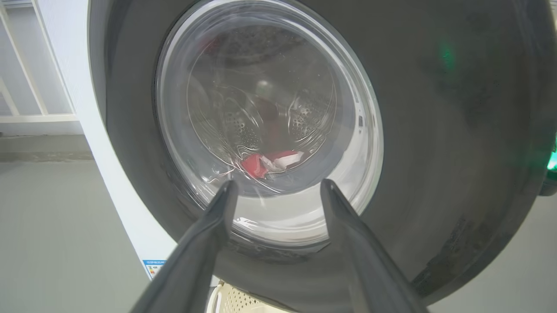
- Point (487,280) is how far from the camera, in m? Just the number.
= 0.610
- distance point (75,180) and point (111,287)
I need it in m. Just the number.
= 0.846
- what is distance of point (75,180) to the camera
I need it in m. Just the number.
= 1.092
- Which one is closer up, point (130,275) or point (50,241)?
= point (130,275)
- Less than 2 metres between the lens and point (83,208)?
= Yes.
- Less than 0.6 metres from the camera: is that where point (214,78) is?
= Yes.
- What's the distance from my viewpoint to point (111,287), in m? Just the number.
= 0.581
